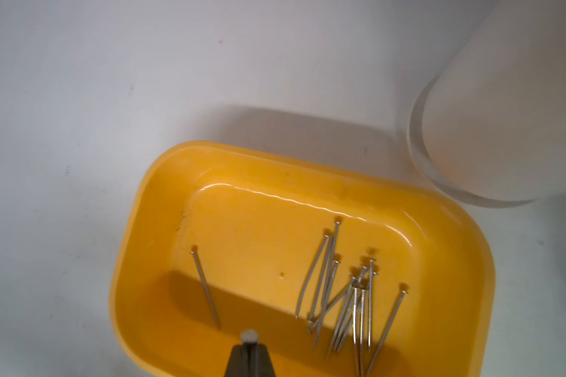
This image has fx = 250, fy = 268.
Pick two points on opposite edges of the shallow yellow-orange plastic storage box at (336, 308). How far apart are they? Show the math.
True size ≈ 24.3 cm
Edge pixels: (117, 261), (486, 340)
Size in pixels = √((486 − 117)² + (340 − 261)²) = 377 px
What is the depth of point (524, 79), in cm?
10.9
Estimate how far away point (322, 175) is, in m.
0.174
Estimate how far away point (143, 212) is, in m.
0.194
